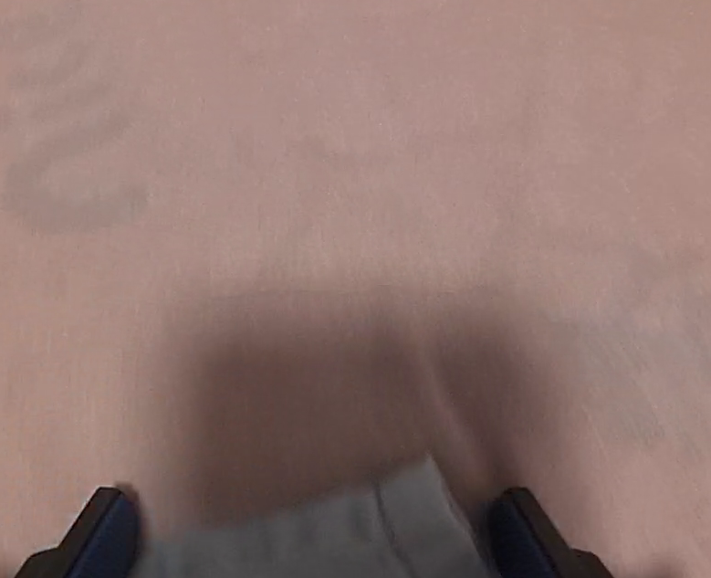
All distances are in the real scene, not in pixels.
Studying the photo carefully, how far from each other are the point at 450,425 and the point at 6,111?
7.14 inches

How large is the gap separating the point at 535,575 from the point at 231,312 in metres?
0.092

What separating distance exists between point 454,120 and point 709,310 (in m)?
0.098

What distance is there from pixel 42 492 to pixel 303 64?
15.2cm

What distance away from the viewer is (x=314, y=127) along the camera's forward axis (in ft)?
0.542

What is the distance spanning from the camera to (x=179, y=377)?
0.127 meters

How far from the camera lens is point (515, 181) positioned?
16.1 centimetres

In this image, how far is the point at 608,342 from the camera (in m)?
0.138

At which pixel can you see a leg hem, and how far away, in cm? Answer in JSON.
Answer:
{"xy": [408, 513], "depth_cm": 11.5}

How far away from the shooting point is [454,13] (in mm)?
199

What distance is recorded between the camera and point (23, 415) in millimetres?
119

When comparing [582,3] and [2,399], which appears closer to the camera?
[2,399]

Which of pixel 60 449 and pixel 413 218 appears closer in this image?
pixel 60 449

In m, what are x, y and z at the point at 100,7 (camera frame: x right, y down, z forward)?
(-0.103, -0.121, 0.196)

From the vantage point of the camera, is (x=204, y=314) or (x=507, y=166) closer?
(x=204, y=314)

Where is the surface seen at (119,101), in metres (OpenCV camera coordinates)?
(-0.077, -0.065, 0.169)

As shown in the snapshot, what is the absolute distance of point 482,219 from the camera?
0.502 feet

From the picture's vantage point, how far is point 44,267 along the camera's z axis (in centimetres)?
13.9
